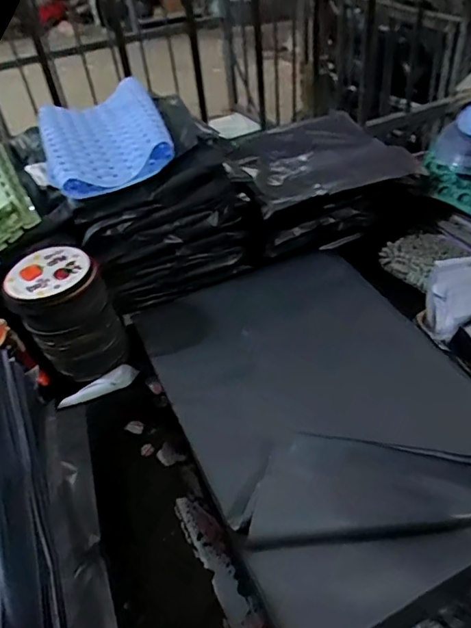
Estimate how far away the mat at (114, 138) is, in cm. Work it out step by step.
Edges: (47, 176), (170, 133)
Real span ≈ 24.4 cm
Span in the image = sqrt((170 - 47)^2 + (176 - 133)^2) = 130 px
Focal length ≈ 490 px
Distance from the camera = focal length * real span / span in the image = 490 * 24.4 / 130 = 92.0 cm
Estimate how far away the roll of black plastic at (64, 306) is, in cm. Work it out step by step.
Edges: (34, 252), (98, 379)
Real span ≈ 23.5 cm
Span in the image = sqrt((98 - 34)^2 + (379 - 252)^2) = 142 px
Distance from the camera = focal length * real span / span in the image = 490 * 23.5 / 142 = 81.1 cm
